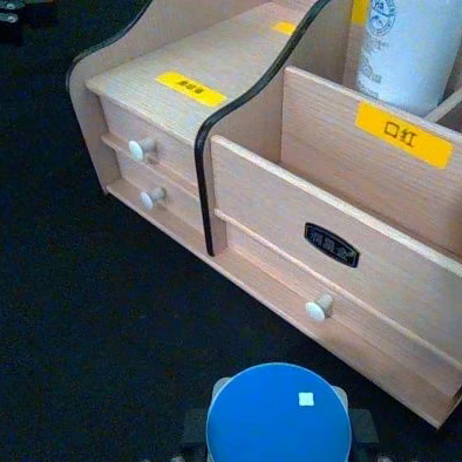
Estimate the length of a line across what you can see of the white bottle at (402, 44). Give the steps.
True span ≈ 4.3 cm
Edges: (365, 33), (453, 60)
Span in pixels = sqrt((453 - 365)^2 + (60 - 33)^2) = 92 px
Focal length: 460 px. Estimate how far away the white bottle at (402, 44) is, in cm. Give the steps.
Depth = focal length * true span / span in pixels = 460 * 4.3 / 92 = 21.5 cm
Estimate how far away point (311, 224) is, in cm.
21.2
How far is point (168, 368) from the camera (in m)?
0.249
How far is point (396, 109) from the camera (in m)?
0.215
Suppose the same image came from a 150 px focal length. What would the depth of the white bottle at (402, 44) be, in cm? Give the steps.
Depth = focal length * true span / span in pixels = 150 * 4.3 / 92 = 7.0 cm
